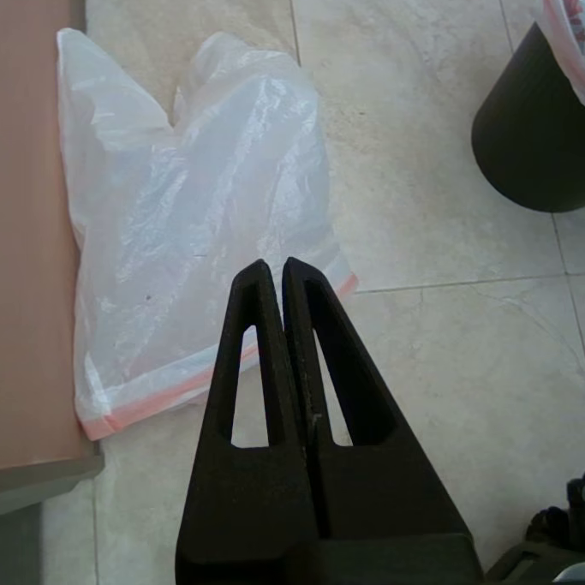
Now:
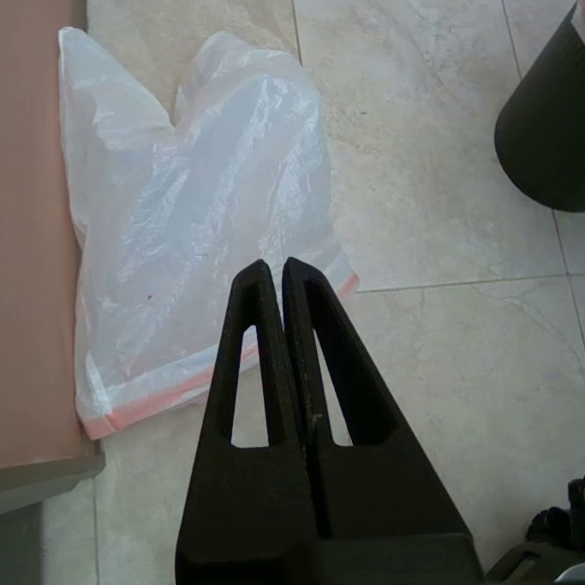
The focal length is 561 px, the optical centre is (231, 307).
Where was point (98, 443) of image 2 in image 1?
[97, 443]
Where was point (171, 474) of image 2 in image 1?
[171, 475]
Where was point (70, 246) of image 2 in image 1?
[69, 247]
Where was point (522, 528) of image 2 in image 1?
[521, 528]
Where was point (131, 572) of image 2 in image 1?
[131, 573]
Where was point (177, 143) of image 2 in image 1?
[176, 144]
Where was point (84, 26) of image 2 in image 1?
[83, 28]
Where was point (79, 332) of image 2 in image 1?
[78, 333]
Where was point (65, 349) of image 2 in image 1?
[64, 350]
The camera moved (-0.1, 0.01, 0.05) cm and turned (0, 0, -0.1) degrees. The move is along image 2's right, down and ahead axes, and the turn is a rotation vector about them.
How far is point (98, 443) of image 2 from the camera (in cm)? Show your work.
Match in image 1: (97, 443)
Lens distortion: small
Without the rotation = (97, 443) rotated by (0, 0, 0.1) degrees = (97, 443)
Shift in x = 97 - 98 = -1 px, too small to triangulate
Estimated depth ≈ 65.4 cm
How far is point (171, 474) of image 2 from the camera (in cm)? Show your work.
Match in image 1: (171, 475)
Lens distortion: small
Without the rotation = (171, 475) rotated by (0, 0, 0.1) degrees = (171, 475)
Shift in y = 475 - 474 = 1 px, too small to triangulate
Estimated depth ≈ 67.6 cm
